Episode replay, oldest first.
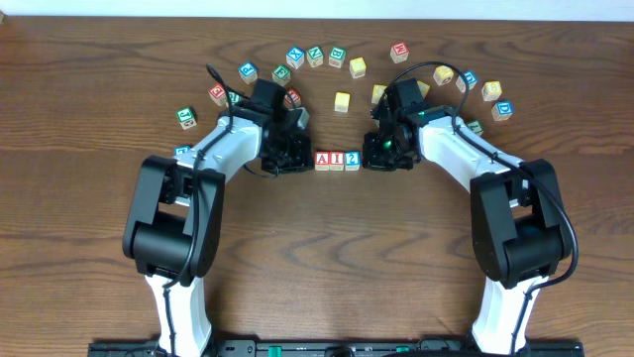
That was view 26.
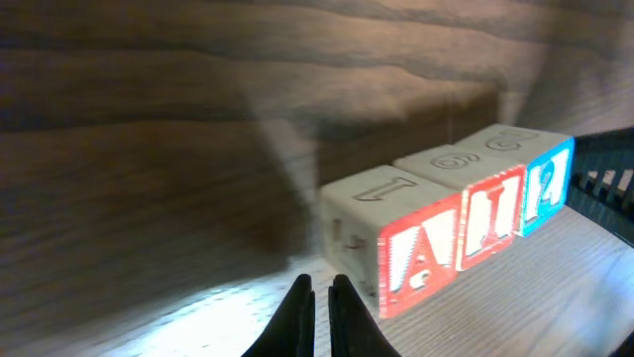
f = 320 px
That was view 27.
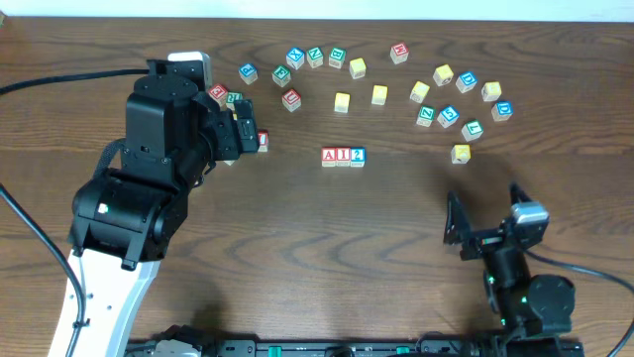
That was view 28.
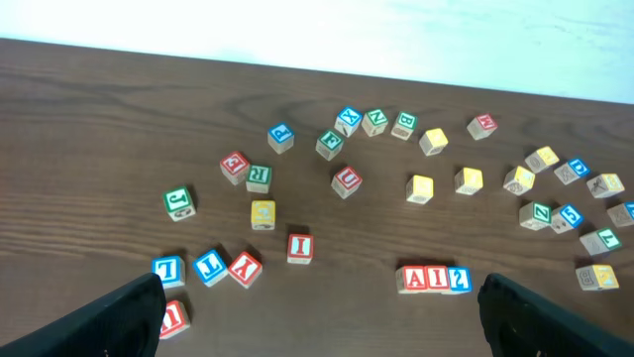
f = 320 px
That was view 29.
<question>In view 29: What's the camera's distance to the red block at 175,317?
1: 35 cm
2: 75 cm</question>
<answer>1: 35 cm</answer>
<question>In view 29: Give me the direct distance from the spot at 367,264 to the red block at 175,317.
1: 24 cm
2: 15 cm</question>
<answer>1: 24 cm</answer>
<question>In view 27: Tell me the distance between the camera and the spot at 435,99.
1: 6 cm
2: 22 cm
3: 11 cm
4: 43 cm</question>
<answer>3: 11 cm</answer>
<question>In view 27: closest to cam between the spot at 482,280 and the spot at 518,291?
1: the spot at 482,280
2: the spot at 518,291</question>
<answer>1: the spot at 482,280</answer>
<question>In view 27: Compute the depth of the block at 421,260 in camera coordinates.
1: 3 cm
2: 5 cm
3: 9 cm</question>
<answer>3: 9 cm</answer>
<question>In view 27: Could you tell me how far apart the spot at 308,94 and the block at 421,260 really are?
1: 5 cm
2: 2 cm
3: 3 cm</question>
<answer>1: 5 cm</answer>
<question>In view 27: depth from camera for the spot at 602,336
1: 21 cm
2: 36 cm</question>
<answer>2: 36 cm</answer>
